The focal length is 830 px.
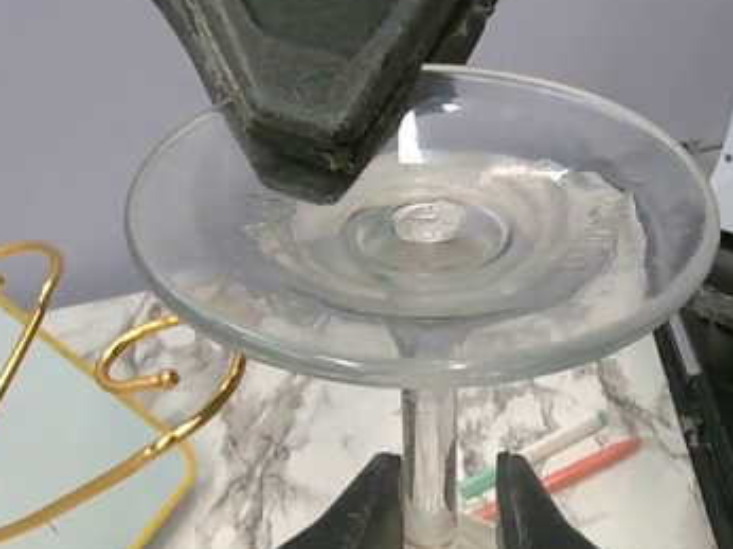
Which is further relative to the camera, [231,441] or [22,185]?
[22,185]

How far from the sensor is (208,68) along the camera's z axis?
129mm

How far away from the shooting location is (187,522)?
64.2 cm

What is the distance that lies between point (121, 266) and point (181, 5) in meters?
0.823

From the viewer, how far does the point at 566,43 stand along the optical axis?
75.7 centimetres

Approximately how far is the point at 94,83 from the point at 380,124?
73.6cm

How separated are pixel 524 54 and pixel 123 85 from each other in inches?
14.12

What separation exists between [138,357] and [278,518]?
0.264 meters

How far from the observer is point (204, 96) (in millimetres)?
800

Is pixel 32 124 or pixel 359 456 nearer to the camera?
pixel 359 456

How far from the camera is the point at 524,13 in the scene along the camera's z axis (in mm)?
741

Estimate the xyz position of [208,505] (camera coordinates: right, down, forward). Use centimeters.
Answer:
(-12.1, 17.9, 65.0)

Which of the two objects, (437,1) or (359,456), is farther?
(359,456)

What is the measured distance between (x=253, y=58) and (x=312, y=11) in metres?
0.013

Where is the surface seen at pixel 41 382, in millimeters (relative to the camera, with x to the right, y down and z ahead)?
(-227, 78, 618)

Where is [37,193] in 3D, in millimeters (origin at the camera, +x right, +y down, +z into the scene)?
(-317, -75, 874)

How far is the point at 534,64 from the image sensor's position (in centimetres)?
77.0

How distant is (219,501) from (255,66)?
0.585m

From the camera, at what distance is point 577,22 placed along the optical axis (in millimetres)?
744

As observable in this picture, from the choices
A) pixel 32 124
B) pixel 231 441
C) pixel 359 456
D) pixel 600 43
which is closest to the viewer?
pixel 359 456

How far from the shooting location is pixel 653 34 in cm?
74.9

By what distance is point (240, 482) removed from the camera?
65.8cm

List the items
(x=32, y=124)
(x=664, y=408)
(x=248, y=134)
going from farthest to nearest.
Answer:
1. (x=32, y=124)
2. (x=664, y=408)
3. (x=248, y=134)
